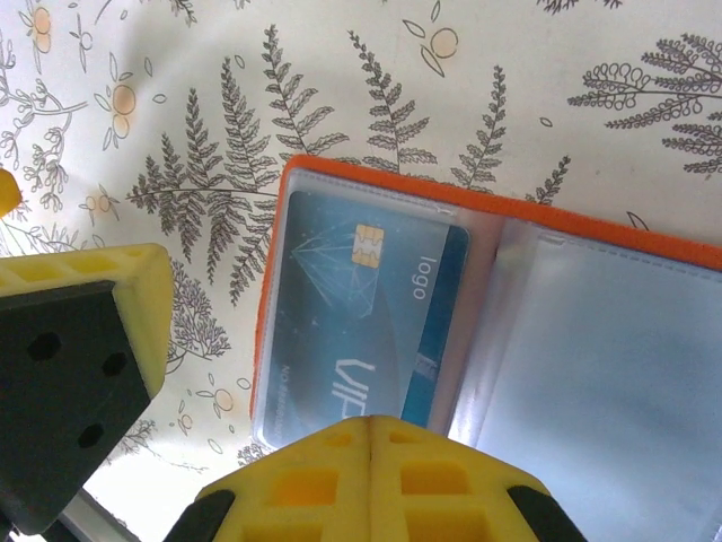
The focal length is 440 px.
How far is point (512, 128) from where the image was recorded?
110mm

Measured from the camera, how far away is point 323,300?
12.9 centimetres

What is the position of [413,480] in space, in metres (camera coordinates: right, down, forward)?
(0.008, 0.034, 0.071)

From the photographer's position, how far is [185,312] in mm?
172

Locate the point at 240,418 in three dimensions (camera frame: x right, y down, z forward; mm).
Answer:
(-47, 57, 169)

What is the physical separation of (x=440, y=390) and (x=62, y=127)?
190 mm

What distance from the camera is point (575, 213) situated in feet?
0.351

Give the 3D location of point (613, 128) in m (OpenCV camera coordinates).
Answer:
(0.058, -0.033, 0.101)

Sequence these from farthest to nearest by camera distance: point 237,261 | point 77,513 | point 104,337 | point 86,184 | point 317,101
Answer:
point 77,513, point 86,184, point 237,261, point 317,101, point 104,337

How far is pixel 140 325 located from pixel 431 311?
0.242 feet

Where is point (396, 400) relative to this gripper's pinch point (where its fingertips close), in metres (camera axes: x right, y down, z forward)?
(0.008, 0.001, 0.031)

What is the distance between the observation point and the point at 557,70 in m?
0.104

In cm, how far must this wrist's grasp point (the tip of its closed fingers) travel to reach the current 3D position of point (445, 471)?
2.6

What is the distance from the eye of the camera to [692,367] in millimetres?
98

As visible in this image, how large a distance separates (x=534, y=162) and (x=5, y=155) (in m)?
0.239

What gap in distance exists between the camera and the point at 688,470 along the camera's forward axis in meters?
0.100

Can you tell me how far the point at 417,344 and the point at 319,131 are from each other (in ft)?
0.230

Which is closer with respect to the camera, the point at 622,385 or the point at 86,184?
the point at 622,385

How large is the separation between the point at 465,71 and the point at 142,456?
0.207 m

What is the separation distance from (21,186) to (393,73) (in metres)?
0.192

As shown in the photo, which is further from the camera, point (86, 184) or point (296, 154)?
point (86, 184)

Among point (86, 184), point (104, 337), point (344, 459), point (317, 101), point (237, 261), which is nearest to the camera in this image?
point (344, 459)

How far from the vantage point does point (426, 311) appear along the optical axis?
12.2cm

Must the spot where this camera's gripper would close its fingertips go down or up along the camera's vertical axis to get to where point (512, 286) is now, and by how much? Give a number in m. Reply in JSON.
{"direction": "up", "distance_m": 0.031}

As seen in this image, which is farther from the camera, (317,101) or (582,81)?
(317,101)

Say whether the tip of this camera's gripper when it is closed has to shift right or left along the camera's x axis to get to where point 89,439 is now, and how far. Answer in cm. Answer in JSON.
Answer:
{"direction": "left", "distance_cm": 6.4}

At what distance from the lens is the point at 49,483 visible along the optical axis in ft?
0.308
